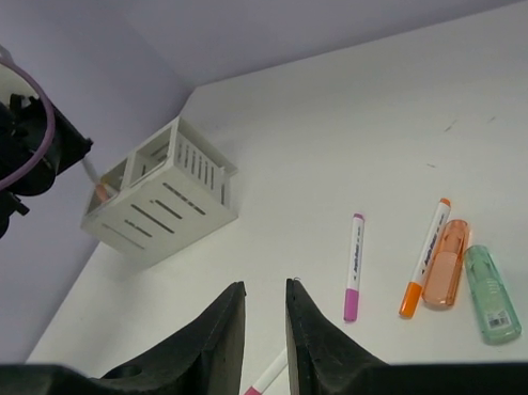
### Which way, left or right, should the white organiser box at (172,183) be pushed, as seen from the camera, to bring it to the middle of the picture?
right

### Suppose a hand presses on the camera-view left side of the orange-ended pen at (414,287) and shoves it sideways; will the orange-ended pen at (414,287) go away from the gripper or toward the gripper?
away from the gripper

